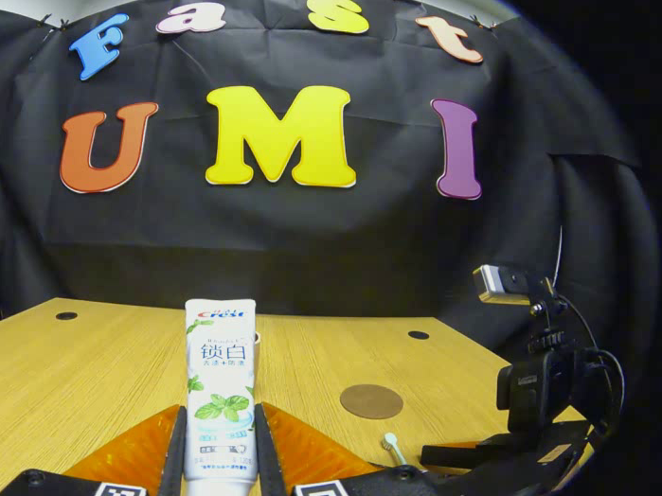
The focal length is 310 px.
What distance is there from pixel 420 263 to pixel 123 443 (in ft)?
2.291

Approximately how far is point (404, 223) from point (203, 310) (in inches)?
23.73

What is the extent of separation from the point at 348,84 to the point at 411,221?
392 millimetres

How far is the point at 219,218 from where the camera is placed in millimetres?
595

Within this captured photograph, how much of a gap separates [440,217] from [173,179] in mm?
617

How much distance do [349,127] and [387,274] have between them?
0.381 metres

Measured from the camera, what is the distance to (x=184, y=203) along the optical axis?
58.1 cm

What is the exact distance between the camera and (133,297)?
572 millimetres

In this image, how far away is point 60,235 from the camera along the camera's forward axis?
0.506 metres

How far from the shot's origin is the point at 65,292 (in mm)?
532

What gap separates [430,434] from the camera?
28.6 cm

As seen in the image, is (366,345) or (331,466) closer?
(331,466)

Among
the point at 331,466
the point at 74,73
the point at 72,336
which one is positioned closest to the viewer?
the point at 331,466

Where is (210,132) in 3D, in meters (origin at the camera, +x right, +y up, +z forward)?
(-0.244, 0.305, 0.590)

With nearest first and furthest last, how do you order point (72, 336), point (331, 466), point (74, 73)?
point (331, 466), point (72, 336), point (74, 73)

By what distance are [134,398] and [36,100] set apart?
0.943 m

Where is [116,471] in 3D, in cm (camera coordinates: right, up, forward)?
(-6.2, -8.4, 5.2)

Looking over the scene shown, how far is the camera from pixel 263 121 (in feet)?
1.972

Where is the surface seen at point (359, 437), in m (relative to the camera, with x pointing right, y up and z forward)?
(0.052, -0.231, 0.273)

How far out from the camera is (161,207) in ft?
1.870

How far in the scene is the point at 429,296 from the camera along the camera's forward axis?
73.0 cm

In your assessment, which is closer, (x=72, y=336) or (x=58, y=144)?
(x=72, y=336)

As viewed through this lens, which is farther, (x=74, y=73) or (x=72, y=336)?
(x=74, y=73)
